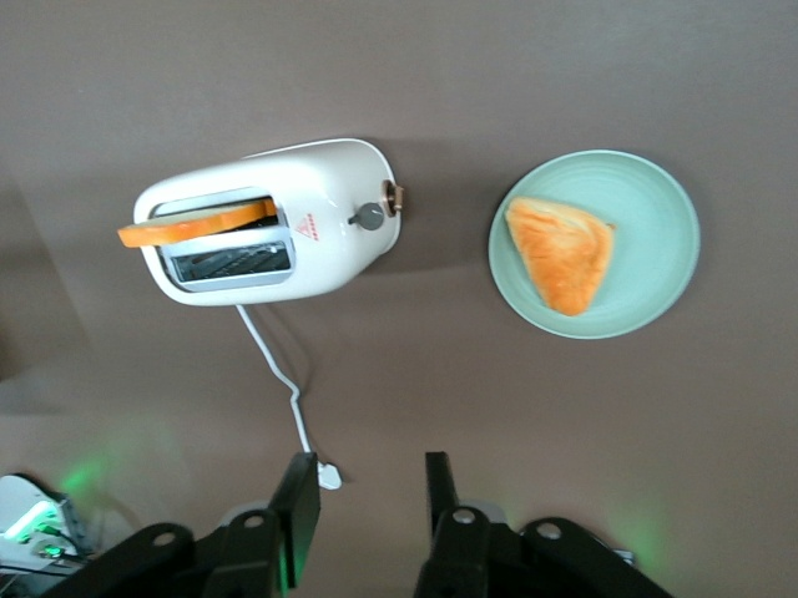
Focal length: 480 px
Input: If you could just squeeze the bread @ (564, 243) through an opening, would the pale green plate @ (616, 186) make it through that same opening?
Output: No.
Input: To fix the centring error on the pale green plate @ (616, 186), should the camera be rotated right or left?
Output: Right.
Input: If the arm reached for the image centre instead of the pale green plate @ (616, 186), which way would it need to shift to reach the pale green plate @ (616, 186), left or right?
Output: Right.
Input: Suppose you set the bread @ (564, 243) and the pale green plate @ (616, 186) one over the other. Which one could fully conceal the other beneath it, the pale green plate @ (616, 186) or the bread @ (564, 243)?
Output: The pale green plate.
